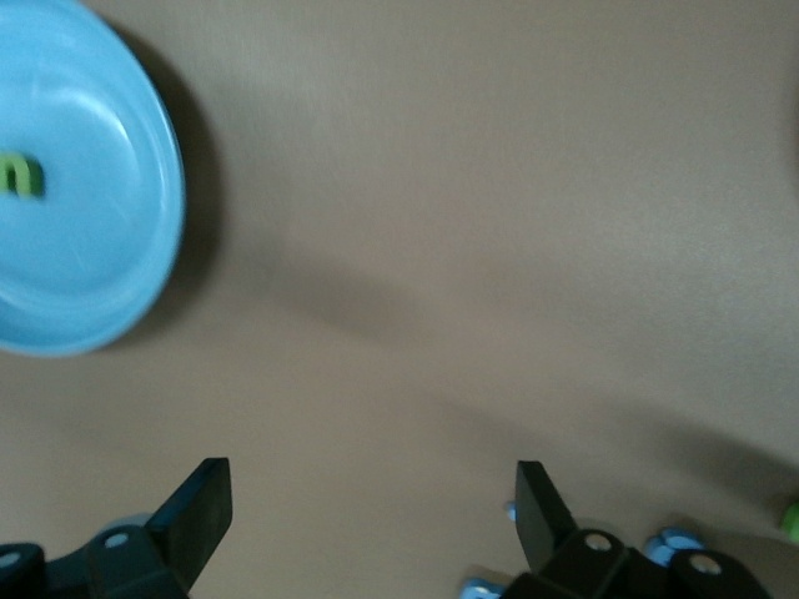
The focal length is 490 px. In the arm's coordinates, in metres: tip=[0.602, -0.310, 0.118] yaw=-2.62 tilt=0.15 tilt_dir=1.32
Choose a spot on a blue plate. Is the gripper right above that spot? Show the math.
Blue plate: at (88, 248)
Where the gripper would land: (408, 368)
Offset right in the image ≈ -0.190 m
Offset up in the image ≈ 0.073 m
Image right, in the arm's axes = (cos(yaw), sin(yaw)) = (cos(-2.62), sin(-2.62)) = (-0.867, -0.498)
Image up, in the arm's axes = (-sin(yaw), cos(yaw)) = (0.498, -0.867)
Move = offset right × image right + offset up × image up = -0.190 × (-0.867, -0.498) + 0.073 × (0.498, -0.867) = (0.201, 0.031) m
New position = tip + move = (0.602, -0.310) + (0.201, 0.031) = (0.803, -0.279) m
Length of the move = √(0.201² + 0.031²) = 0.203 m
Lined up (within 0.02 m)? 0.203 ≥ 0.02, so no
